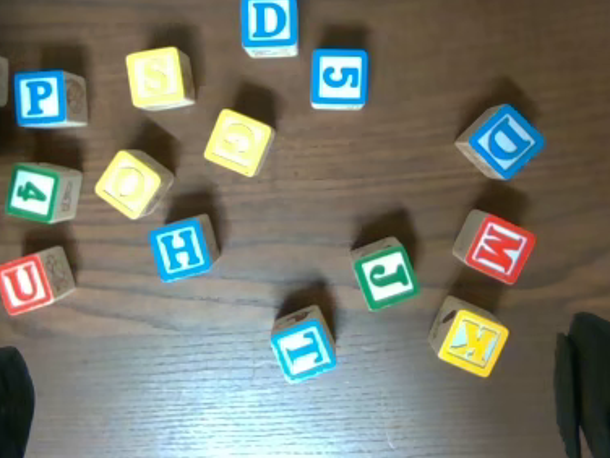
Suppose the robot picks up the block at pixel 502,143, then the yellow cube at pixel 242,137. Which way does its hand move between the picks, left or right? Left.
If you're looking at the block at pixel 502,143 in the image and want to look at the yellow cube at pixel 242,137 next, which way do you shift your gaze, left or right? Left.
